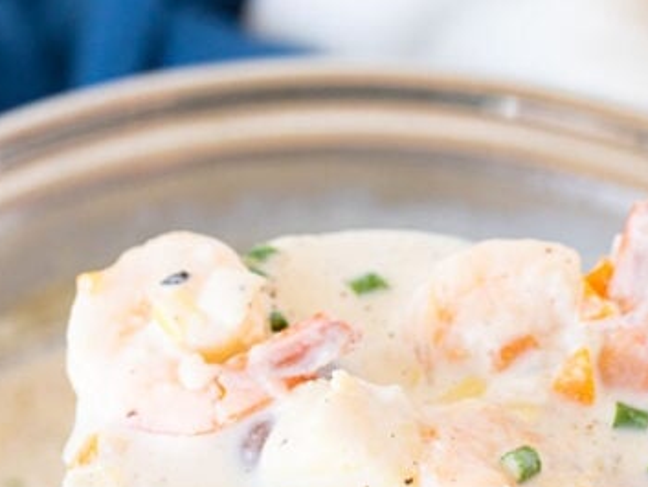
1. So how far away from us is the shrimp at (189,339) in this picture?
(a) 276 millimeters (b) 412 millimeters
(b) 412 millimeters
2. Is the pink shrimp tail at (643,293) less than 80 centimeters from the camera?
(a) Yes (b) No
(a) Yes
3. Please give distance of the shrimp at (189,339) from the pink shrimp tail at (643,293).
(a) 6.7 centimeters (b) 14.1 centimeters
(a) 6.7 centimeters
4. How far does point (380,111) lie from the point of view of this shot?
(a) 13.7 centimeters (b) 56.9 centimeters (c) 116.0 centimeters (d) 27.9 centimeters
(b) 56.9 centimeters
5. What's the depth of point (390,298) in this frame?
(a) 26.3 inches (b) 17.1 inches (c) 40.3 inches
(b) 17.1 inches
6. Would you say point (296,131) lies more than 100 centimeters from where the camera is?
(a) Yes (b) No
(b) No
